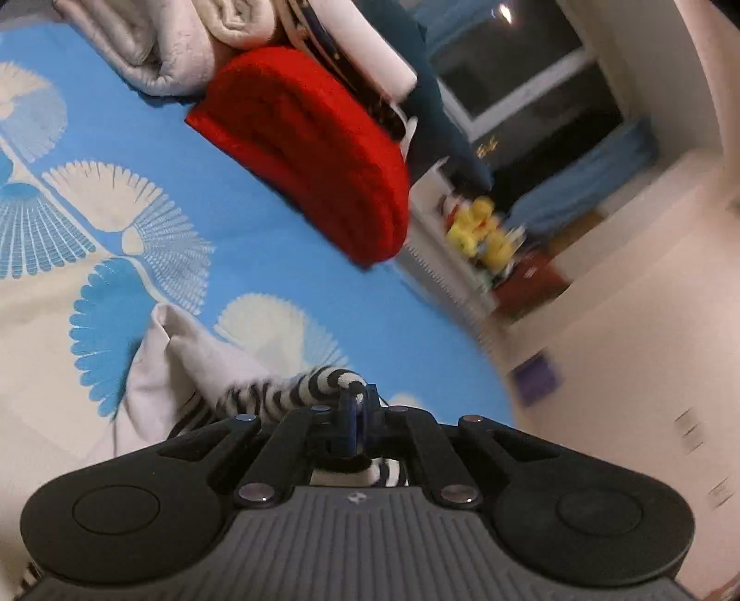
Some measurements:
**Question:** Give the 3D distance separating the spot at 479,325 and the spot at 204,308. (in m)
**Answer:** 1.32 m

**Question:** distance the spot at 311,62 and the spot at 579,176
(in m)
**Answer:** 1.90 m

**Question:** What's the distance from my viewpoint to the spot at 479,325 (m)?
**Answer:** 1.48 m

